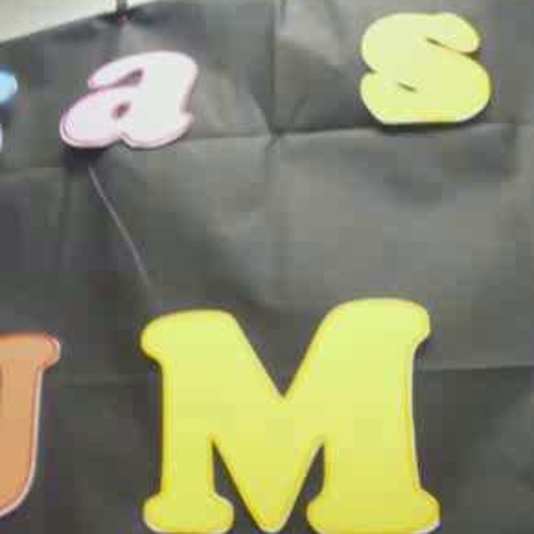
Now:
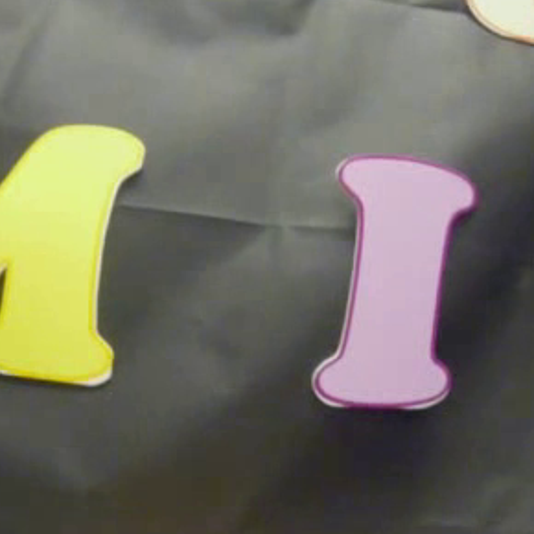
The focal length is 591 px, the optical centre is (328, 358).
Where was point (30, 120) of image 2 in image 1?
[308, 300]
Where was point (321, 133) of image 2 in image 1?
out of view
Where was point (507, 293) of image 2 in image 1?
out of view
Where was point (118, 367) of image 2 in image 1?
[444, 515]
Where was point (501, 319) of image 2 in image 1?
out of view
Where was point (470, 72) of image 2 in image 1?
out of view
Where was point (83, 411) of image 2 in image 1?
out of view
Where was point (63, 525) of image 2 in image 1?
out of view
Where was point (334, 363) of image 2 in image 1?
out of view
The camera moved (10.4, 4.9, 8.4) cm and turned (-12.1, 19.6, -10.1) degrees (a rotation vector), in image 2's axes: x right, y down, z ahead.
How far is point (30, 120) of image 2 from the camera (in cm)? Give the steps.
Same point in image 1: (308, 300)
Lens distortion: too large to triangulate
Estimated depth: about 55.8 cm
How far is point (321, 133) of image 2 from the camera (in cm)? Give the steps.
Same point in image 1: out of view, so can't triangulate
Estimated depth: about 64.2 cm
